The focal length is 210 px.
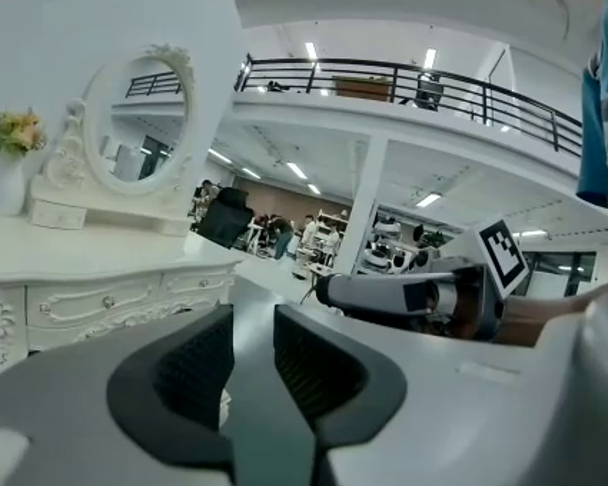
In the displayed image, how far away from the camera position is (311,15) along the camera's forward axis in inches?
104.21

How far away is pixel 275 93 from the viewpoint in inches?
107.70

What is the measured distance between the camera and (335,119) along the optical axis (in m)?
2.61

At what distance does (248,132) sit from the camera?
371.0cm

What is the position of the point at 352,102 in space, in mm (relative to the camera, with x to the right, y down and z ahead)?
(714, -1791, 2479)

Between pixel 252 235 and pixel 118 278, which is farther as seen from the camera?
pixel 252 235

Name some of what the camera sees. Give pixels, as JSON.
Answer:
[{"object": "oval mirror", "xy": [139, 123]}]

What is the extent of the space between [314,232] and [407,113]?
415.9 cm

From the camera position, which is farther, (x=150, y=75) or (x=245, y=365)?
(x=245, y=365)

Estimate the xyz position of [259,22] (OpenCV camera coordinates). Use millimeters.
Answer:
(-618, -4311, 2839)

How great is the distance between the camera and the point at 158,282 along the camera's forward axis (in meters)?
0.59

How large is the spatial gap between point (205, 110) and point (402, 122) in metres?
2.47

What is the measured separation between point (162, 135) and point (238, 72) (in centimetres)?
66.5

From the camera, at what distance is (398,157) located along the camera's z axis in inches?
120.43

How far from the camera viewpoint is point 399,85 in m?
2.60

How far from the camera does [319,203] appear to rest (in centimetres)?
651.6

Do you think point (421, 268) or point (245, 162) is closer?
point (421, 268)

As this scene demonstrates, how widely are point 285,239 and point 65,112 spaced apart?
5.57 meters
